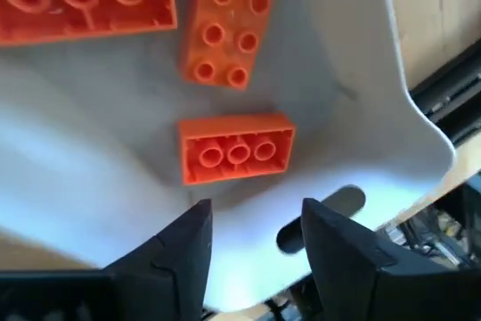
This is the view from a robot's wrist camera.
- In this image, how far are the gripper's fingertips from the orange block at x=233, y=146? Give it in centimeters. Reply in plain English.
- 5.8 centimeters from the fingertips.
- In this image, how far are the gripper's fingertips from the glossy red plastic block at x=18, y=22? Give it in centimeters. Reply in plain English.
- 10.9 centimeters from the fingertips.
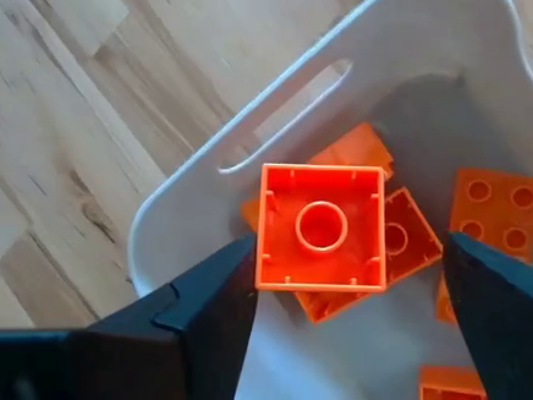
- In this image, how far are the gripper's fingertips from the orange block at x=319, y=245? Give it in centimeters. Reply in plain English.
- 1.2 centimeters from the fingertips.
- In this image, how far are the gripper's fingertips from the orange-red block at x=412, y=245? Give it in centimeters. Reply in plain English.
- 6.2 centimeters from the fingertips.
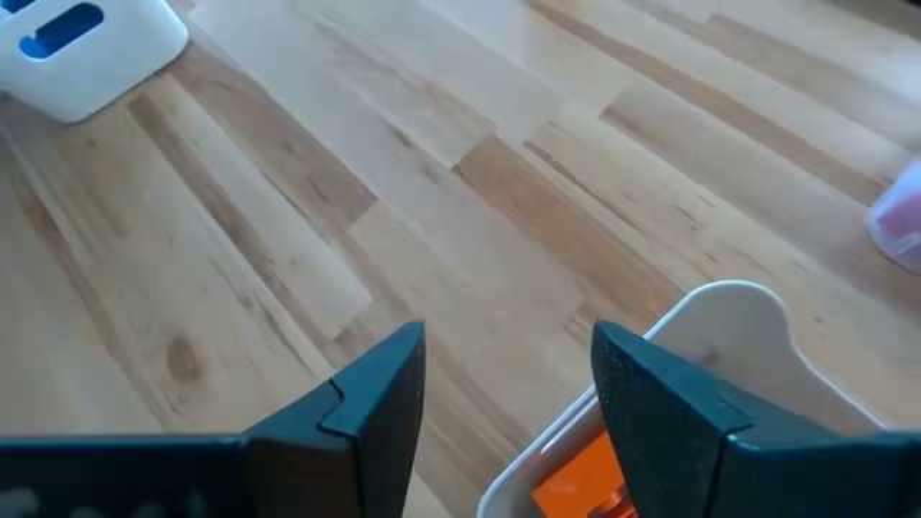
- In this image, how far are the gripper's fingertips from the orange block? Give it in centimeters. Reply in plain English.
- 12.9 centimeters from the fingertips.
- In this image, how far are the gripper's fingertips from the white bin at x=68, y=81? Give it in centimeters. Reply in plain English.
- 41.8 centimeters from the fingertips.
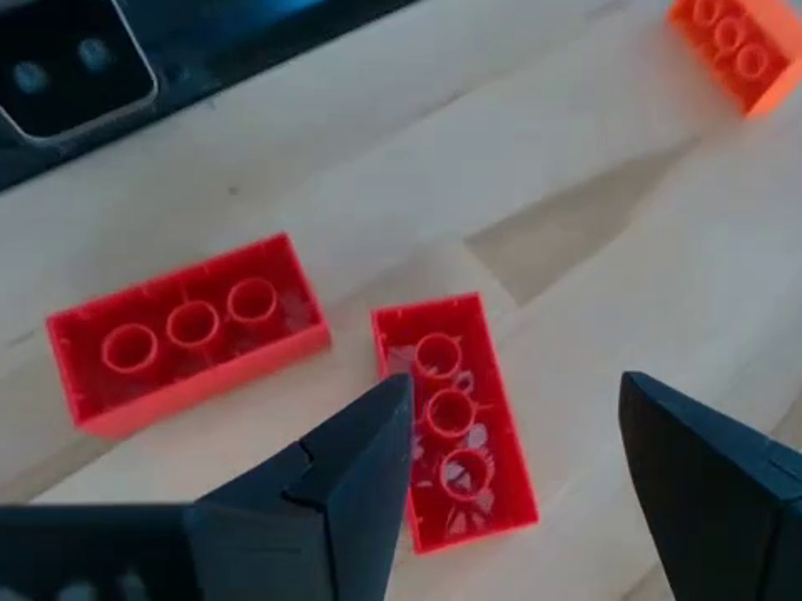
- In this image, how far are the gripper's fingertips from the orange block at x=759, y=49? Give it in centimeters. Reply in plain English.
- 19.6 centimeters from the fingertips.
- In this image, how far are the gripper's fingertips from the glossy red plastic block at x=203, y=328? Give it in centimeters. Reply in plain English.
- 9.5 centimeters from the fingertips.
